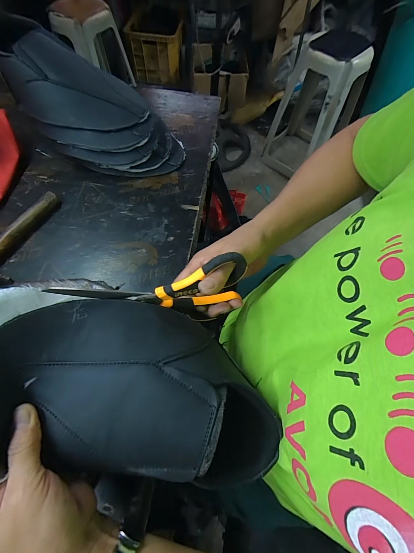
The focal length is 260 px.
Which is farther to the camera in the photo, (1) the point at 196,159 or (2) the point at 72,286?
(1) the point at 196,159

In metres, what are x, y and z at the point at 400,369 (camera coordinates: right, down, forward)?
(0.115, 0.055, 0.157)

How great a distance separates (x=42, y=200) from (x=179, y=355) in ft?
1.179

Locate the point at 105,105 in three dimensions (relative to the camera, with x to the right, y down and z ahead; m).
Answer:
(-0.169, -0.283, 0.416)

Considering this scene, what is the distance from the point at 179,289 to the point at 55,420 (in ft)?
0.487

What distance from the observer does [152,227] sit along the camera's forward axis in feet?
1.361

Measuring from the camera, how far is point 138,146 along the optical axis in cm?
43.4

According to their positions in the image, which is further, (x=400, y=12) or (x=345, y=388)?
(x=400, y=12)

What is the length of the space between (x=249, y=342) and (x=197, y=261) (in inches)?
4.53

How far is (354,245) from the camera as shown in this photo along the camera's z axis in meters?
0.210

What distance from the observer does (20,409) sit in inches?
7.86

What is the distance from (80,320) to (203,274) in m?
0.118

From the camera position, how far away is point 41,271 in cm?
37.3

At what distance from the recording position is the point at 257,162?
1547 mm

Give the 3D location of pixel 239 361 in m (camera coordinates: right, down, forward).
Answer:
(0.040, 0.107, 0.325)

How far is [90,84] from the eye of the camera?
1.355 feet

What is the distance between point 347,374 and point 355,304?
5.2cm

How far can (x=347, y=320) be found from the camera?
0.670 ft

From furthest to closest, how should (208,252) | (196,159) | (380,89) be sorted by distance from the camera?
1. (380,89)
2. (196,159)
3. (208,252)

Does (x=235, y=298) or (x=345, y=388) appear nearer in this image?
(x=345, y=388)

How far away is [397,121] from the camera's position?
24.4 cm

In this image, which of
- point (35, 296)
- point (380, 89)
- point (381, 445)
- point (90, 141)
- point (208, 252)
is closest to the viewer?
point (381, 445)

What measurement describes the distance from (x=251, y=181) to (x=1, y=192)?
127.1cm
